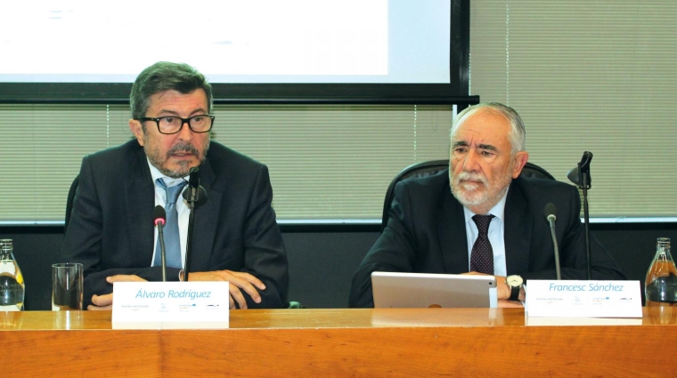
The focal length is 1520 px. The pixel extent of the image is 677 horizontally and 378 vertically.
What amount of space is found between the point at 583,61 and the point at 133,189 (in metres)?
3.13

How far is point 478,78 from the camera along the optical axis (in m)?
7.80

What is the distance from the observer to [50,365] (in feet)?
9.82

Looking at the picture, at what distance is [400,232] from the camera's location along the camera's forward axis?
5480mm

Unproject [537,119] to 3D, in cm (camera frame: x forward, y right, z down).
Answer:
(782, 102, -36)

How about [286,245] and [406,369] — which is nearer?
[406,369]

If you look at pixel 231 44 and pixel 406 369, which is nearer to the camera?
pixel 406 369

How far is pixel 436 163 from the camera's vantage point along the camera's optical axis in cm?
603

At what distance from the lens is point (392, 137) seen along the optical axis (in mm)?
7762

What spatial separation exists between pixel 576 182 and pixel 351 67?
3.06 meters

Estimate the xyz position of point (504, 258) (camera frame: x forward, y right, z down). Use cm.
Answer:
(545, 59, 25)

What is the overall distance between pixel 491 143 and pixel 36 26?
8.78ft

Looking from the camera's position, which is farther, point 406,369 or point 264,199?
point 264,199

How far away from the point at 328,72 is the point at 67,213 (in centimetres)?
209

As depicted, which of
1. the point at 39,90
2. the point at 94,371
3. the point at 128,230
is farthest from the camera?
the point at 39,90

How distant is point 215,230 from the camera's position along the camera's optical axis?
17.9 feet

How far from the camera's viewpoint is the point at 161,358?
3.02 m

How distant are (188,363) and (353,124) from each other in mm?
4756

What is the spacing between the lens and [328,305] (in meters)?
7.72

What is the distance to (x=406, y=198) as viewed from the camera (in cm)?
558

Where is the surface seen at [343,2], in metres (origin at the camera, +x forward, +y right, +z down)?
(7.41, 0.02, -0.91)

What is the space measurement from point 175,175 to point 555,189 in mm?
1414

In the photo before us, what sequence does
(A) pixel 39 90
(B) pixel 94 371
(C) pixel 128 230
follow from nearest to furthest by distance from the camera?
1. (B) pixel 94 371
2. (C) pixel 128 230
3. (A) pixel 39 90
